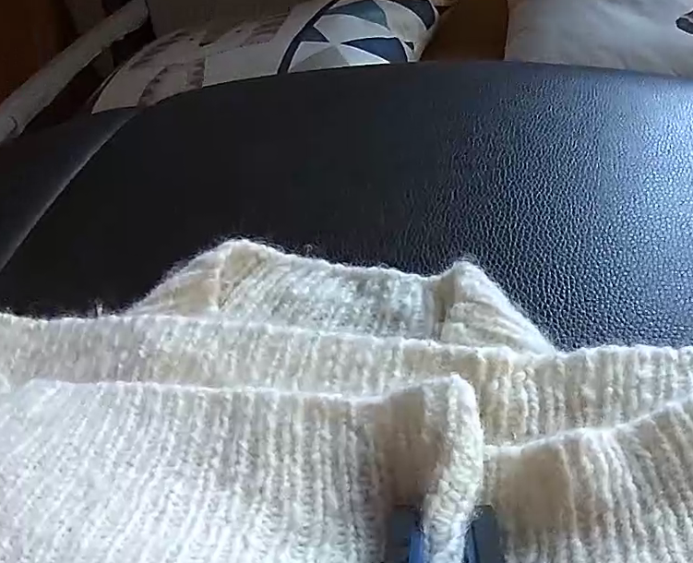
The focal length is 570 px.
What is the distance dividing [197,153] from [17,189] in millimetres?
190

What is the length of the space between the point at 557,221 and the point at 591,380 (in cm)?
9.1

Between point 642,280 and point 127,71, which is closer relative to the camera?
point 642,280

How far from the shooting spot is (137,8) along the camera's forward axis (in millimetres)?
931

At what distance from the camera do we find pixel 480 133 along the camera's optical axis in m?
0.248

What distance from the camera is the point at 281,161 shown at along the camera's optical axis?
0.910 ft

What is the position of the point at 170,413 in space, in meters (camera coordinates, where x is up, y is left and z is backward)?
(-0.033, 0.047, -0.141)

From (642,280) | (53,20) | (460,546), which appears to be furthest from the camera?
(53,20)

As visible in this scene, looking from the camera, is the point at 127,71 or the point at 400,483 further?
the point at 127,71

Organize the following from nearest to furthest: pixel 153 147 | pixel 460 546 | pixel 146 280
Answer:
pixel 460 546
pixel 146 280
pixel 153 147

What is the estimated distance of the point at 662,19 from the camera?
47.7 cm

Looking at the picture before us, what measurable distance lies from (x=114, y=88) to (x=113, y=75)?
0.055m

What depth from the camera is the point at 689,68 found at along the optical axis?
455 millimetres

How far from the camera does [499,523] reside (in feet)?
0.344

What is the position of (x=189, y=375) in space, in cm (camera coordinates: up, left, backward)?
(-2.4, 4.4, -15.1)

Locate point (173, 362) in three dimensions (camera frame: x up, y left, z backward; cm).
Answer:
(-2.1, 5.0, -15.5)

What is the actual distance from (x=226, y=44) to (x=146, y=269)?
21.69 inches

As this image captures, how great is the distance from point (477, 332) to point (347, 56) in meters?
0.540

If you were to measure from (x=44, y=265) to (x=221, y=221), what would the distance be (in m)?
0.120

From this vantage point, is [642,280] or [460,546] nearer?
[460,546]

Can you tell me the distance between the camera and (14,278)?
0.295m

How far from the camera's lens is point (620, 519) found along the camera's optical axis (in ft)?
0.308

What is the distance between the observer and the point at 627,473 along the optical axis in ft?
0.323
